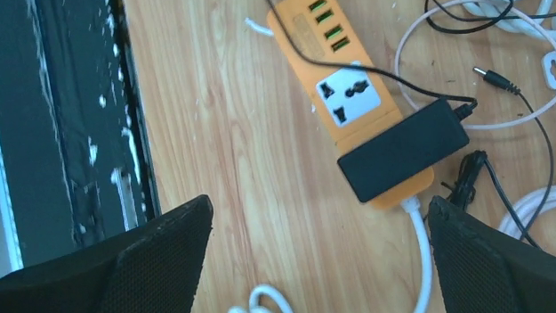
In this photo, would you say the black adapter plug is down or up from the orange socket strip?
Down
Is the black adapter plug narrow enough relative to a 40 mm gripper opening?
Yes
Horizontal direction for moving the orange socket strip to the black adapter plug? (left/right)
Right
